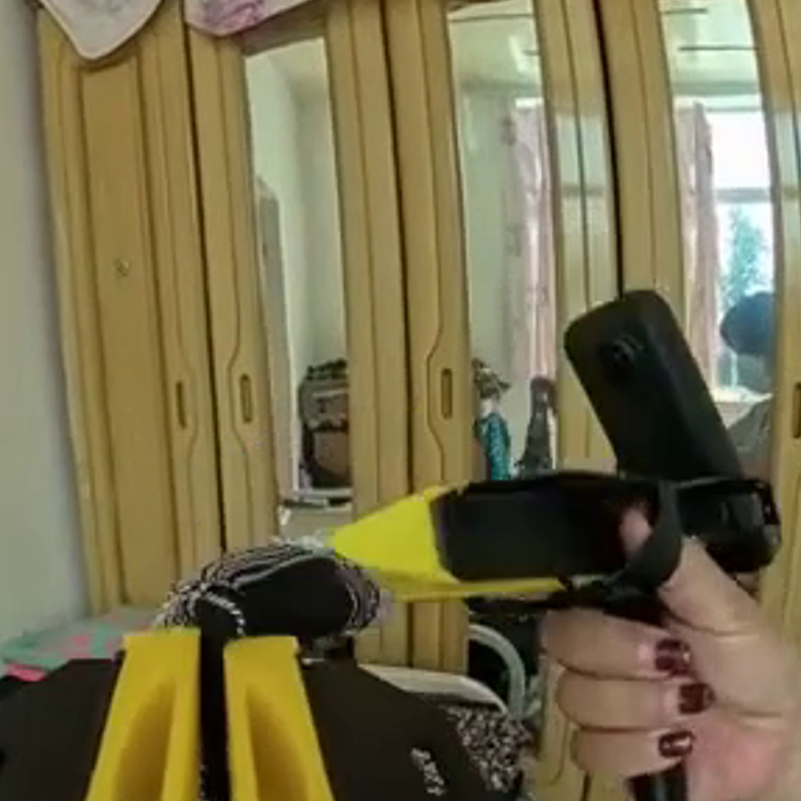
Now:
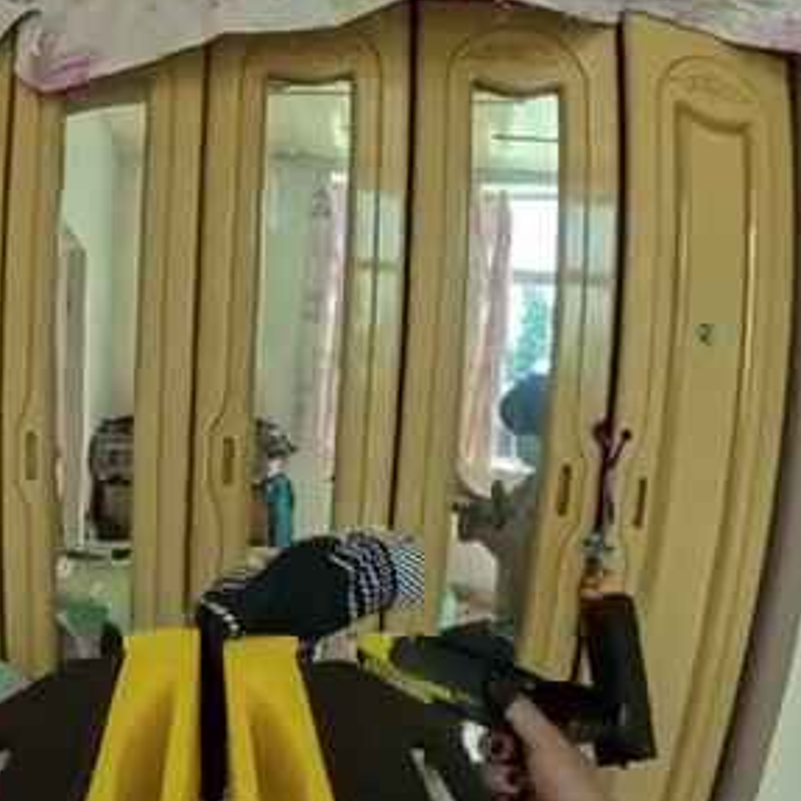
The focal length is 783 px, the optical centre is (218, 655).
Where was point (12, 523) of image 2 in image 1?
[231, 468]
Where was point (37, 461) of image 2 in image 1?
[253, 405]
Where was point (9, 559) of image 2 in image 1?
[230, 504]
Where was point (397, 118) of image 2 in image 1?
[585, 31]
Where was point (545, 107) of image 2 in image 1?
[733, 8]
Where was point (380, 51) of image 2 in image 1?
out of view
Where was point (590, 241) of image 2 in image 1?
[800, 145]
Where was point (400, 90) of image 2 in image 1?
[583, 1]
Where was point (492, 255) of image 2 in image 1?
[695, 173]
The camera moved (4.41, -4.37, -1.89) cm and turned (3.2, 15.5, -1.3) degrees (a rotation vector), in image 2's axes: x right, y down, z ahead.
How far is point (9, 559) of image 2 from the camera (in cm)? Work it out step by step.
Same point in image 1: (230, 504)
Lens distortion: small
Corrected for the turn = (230, 504) rotated by (-3.2, -15.5, 1.3) degrees = (18, 543)
Disparity in y = 543 - 559 = -16 px
Pixels from centre = 543 - 655 = -112 px
Depth = (focal length * move down - pixels from centre * move ahead) / disparity = (783 * (-4.37) - (-112) * (-1.89)) / (-16) = (-3421.71 - 211.68) / (-16) = -3633.39 / (-16) = 227.1 cm
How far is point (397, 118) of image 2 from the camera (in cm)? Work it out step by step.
Same point in image 1: (585, 31)
Lens distortion: too large to triangulate
Estimated depth: about 165.2 cm
